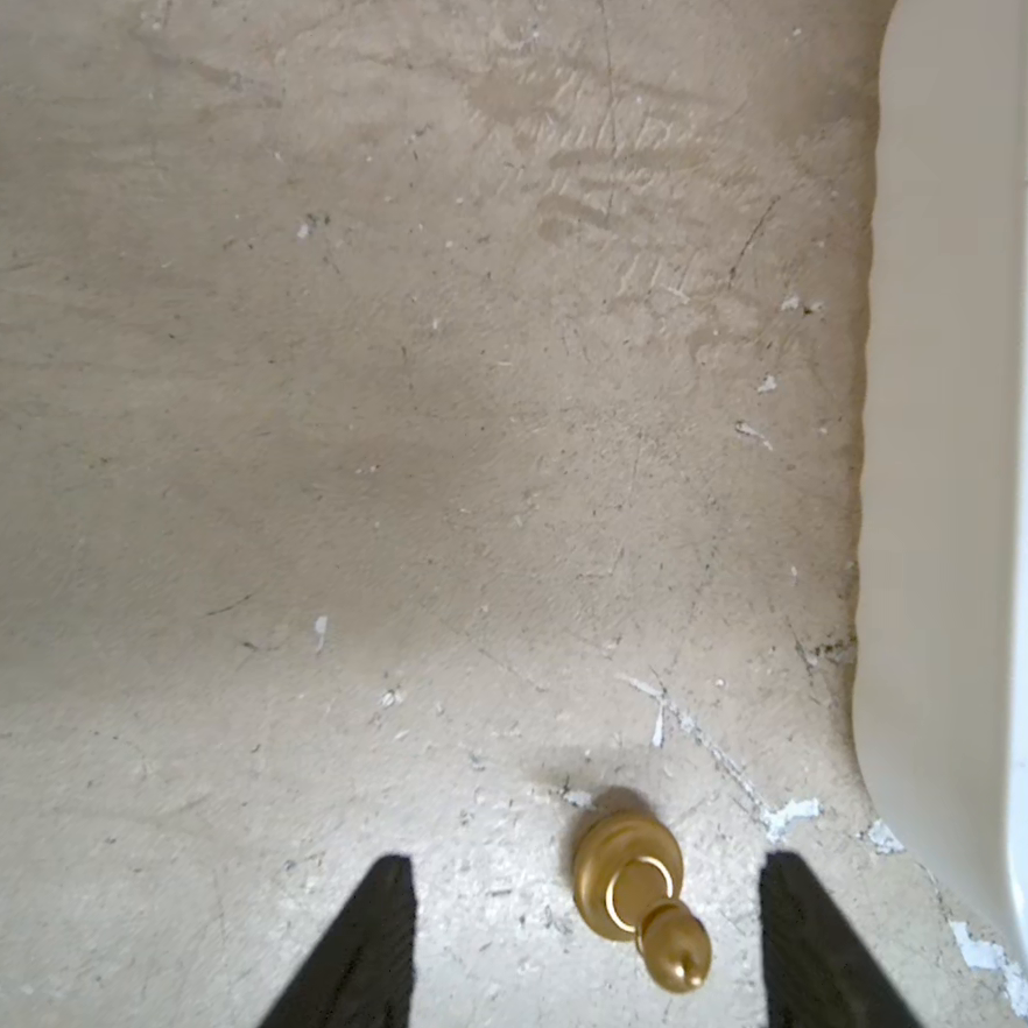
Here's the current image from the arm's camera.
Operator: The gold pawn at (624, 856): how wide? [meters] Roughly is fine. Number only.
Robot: 0.02
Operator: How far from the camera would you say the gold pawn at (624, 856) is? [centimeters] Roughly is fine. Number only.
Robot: 17
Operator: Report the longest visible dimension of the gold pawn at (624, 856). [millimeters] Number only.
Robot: 35
